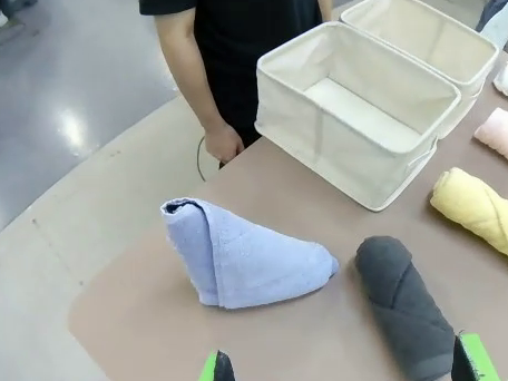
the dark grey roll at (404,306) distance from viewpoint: 497 mm
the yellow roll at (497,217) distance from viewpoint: 584 mm
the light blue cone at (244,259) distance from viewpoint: 452 mm
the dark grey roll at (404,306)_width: 81 mm
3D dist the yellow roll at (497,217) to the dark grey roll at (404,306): 231 mm
